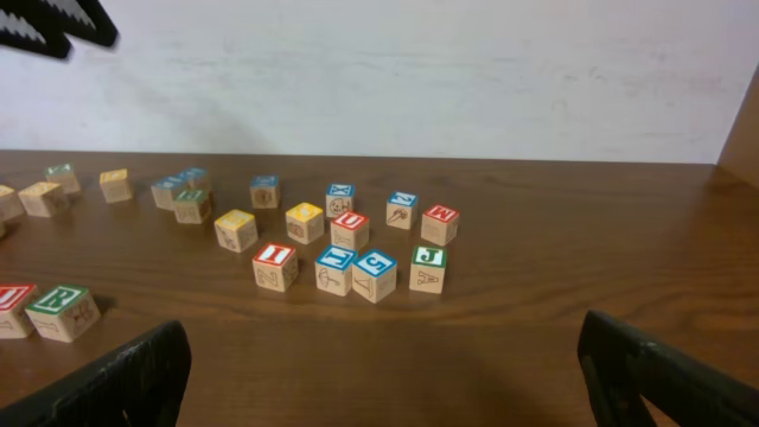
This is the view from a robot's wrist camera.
Q: lateral offset of the yellow-topped cube at (304, 217) from the end effector's fingertips. (Unit: cm) left 7.6
Estimate the distance from the camera to the yellow-topped cube at (304, 217). (Unit: cm) Leave out the unit. 39.9
